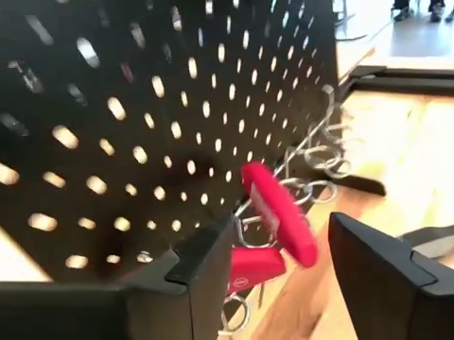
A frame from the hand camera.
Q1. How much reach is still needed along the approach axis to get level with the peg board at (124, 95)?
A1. 0.049 m from the fingertips.

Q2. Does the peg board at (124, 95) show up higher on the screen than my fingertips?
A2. Yes.

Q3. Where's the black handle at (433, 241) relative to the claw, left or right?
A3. Right!

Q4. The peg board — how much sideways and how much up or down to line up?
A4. It needs 0.071 m left and 0.040 m up.

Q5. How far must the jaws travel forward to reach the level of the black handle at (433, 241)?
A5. 0.135 m more.

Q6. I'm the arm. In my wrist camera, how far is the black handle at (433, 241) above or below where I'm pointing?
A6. 0.093 m down in the tool frame.

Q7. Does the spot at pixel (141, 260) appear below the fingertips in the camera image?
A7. Yes.

